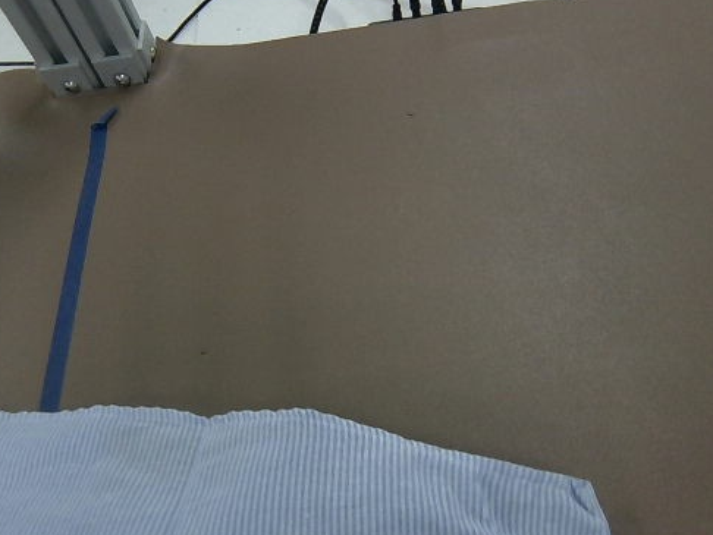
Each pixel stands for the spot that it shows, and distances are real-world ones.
Please estimate how far the point at (552, 175) lies from the point at (94, 153). Reply in plain English.
Approximately 0.259m.
So how far away from us is the point at (404, 349) in this picture? Reply in plain English.
0.308m.
Tell me the distance from the viewpoint to the point at (509, 496). Reply in plain English.
0.256m, roughly.
Farther one, the point at (552, 175) or the point at (371, 408)? Reply in plain English.
The point at (552, 175), by depth.
Judging from the image, how far is the point at (13, 236) from the point at (371, 408)? Reply in plain English.
About 0.225m, straight-line.
please estimate depth for the point at (498, 53)
Reply in plain English.
Estimated at 0.400m.
Calculate the distance from the point at (509, 496) to the point at (498, 53). Reply in plain English.
My estimate is 0.256m.
What's the depth of the point at (13, 236) in this frame? Reply in plain English.
The depth is 0.371m.
